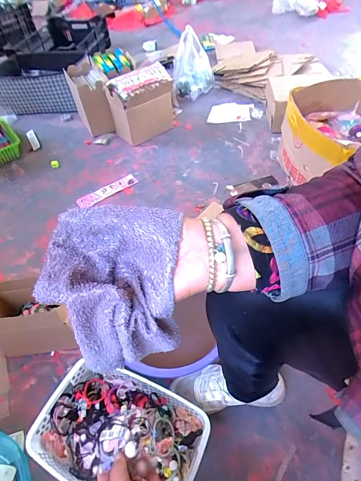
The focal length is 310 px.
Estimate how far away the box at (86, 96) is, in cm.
139.4
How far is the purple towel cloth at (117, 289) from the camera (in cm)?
27.8
